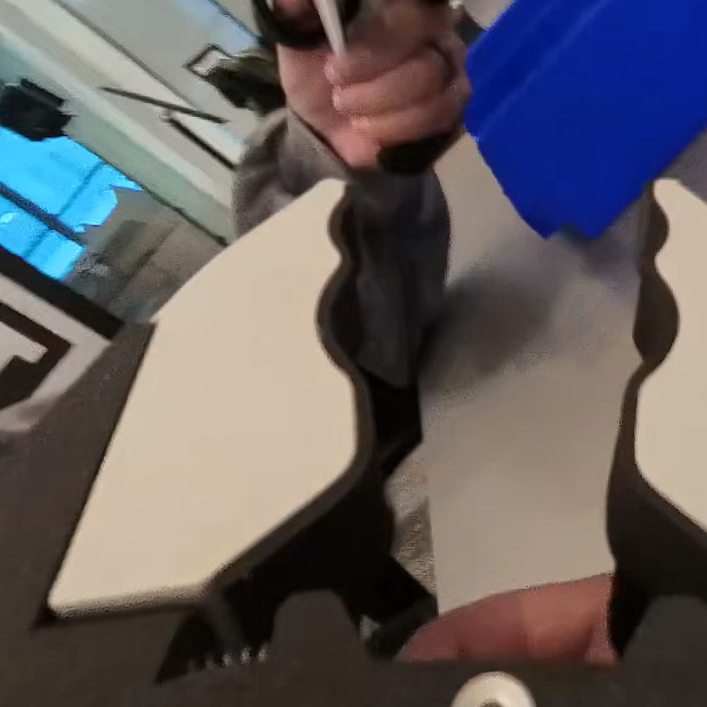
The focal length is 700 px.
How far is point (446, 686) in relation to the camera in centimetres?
5.5

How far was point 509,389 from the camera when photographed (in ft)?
1.306

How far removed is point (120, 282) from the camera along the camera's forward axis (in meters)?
4.950

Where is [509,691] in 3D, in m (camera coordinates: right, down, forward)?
(0.012, 0.024, 0.055)

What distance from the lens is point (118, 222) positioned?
16.414ft

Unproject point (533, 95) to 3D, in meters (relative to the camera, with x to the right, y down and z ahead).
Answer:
(0.098, -0.141, 0.353)

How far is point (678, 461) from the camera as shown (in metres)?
0.070

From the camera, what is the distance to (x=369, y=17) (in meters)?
0.289

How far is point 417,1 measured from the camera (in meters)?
0.287

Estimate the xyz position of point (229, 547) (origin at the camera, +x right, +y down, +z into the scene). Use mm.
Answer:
(-10, 17, 72)

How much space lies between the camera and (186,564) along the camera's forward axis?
0.072 meters

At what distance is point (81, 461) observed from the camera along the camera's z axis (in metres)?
0.083
